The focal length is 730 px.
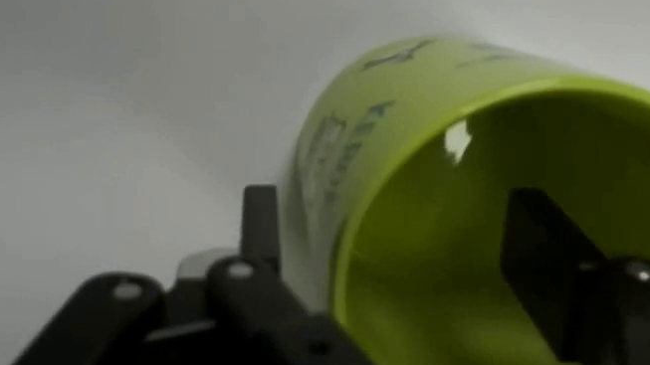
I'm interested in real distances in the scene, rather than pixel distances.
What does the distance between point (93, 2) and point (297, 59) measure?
0.199ft

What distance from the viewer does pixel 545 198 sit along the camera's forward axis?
160 millimetres

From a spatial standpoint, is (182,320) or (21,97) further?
(21,97)

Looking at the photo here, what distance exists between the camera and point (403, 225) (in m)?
0.23

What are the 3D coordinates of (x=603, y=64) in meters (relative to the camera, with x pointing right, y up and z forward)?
(0.083, 0.036, 0.225)

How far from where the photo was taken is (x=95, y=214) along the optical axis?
22.0 cm

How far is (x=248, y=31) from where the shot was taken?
0.685 ft

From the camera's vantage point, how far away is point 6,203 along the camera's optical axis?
8.48 inches

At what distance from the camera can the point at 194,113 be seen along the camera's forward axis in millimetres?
214

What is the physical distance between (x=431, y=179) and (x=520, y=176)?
0.082ft

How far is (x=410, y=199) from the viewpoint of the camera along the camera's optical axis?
223mm

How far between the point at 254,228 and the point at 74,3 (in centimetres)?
10.1

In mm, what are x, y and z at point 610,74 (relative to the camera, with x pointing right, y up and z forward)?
(85, 33, 227)

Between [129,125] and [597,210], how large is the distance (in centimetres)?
13.0

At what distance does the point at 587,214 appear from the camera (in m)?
0.19

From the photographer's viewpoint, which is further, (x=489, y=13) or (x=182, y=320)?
(x=489, y=13)

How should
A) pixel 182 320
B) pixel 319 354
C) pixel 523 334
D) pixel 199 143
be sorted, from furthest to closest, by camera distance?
pixel 199 143 > pixel 523 334 > pixel 182 320 > pixel 319 354
